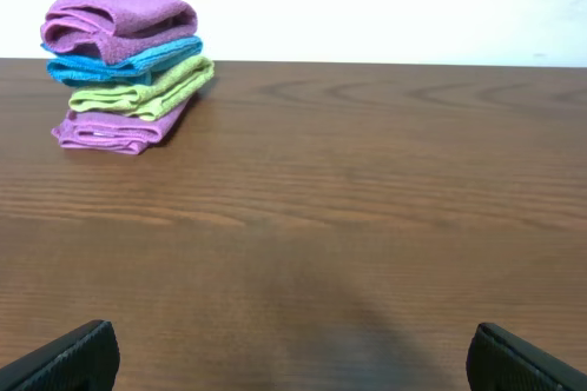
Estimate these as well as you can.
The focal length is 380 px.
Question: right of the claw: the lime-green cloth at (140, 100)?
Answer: No.

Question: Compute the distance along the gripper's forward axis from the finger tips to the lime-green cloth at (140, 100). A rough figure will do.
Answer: Roughly 33 centimetres.

